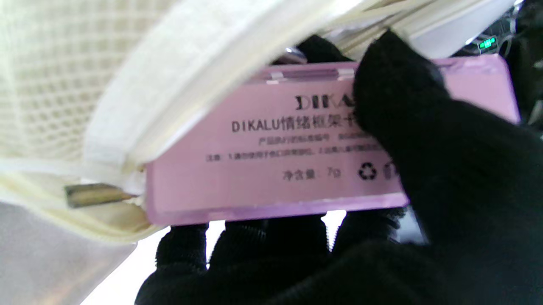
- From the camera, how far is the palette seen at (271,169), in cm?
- Somewhere near 8.5 cm.
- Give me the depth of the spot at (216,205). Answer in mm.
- Roughly 83 mm.
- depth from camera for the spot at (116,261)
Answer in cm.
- It's about 35.1 cm away.
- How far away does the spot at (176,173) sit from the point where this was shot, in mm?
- It's 84 mm away.
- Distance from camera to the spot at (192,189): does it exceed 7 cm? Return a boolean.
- true
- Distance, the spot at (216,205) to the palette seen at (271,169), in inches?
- The distance is about 0.9 in.
